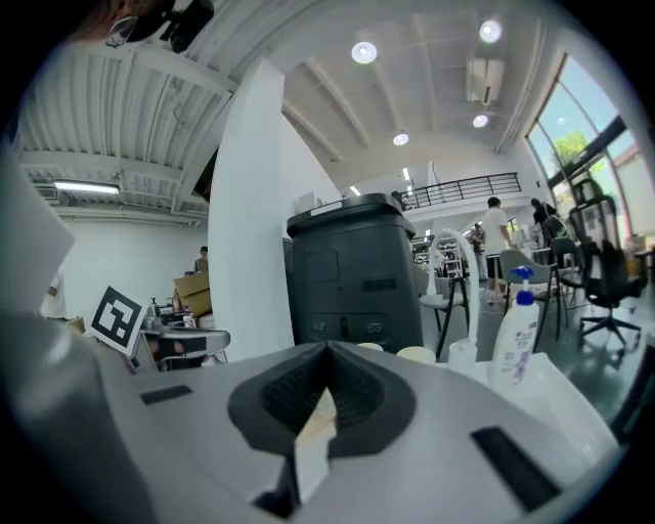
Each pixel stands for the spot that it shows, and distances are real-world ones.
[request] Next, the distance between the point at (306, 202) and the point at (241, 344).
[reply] 1870 mm
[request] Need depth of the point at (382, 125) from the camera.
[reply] 3967 mm
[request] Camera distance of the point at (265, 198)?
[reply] 578 mm
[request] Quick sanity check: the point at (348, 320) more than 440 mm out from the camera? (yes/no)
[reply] yes
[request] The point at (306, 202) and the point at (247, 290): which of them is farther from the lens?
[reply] the point at (306, 202)
